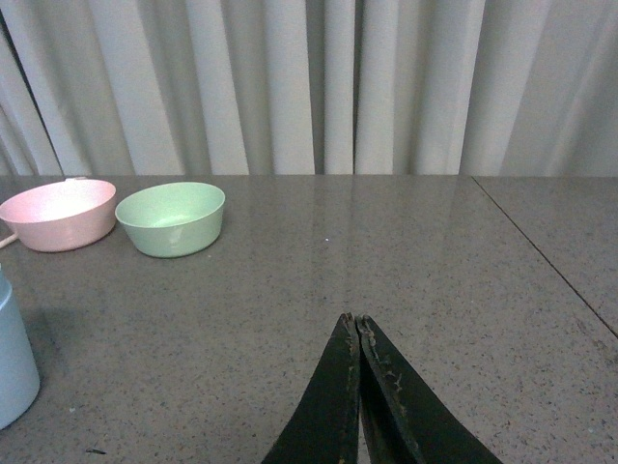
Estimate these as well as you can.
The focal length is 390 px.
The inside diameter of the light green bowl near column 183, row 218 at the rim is 11.5 cm.
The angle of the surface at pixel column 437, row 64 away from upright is 2°.
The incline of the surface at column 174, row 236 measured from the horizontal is 76°.
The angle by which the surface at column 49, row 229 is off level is 77°.
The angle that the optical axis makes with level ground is 29°.
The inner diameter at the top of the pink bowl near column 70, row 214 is 11.2 cm.
